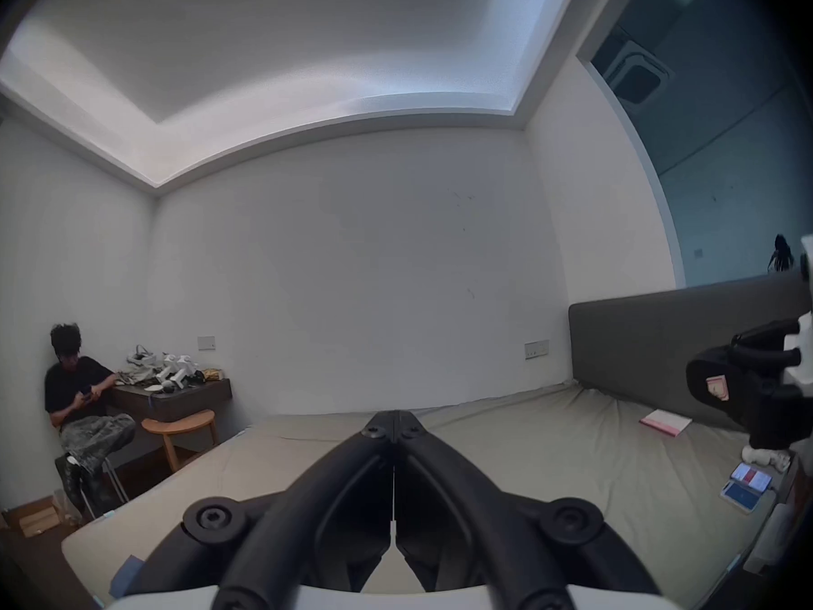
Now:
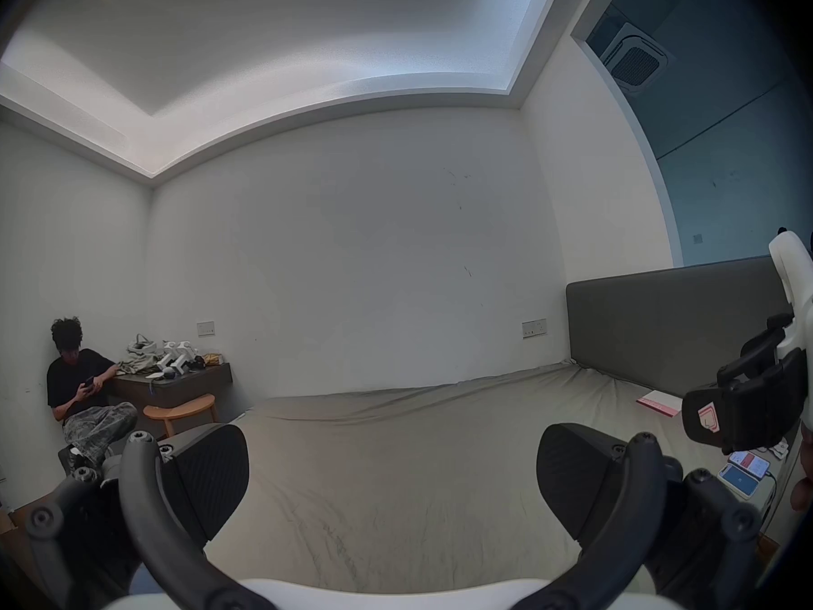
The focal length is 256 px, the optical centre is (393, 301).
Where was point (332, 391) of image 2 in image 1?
[333, 410]
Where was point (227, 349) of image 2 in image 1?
[227, 364]
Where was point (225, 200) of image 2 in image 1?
[230, 214]
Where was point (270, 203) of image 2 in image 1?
[275, 219]
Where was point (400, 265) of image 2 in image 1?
[404, 286]
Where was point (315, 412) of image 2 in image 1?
[316, 431]
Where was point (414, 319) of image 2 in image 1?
[417, 340]
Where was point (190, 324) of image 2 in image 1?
[191, 336]
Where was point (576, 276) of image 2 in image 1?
[579, 297]
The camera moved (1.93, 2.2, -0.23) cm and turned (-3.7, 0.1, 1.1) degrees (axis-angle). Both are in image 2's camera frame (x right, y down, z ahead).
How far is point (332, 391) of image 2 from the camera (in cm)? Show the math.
In image 1: (333, 410)
Lens distortion: too large to triangulate
Depth ≈ 146.0 cm
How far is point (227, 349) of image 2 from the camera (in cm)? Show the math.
In image 1: (227, 364)
Lens distortion: too large to triangulate
Depth ≈ 149.4 cm
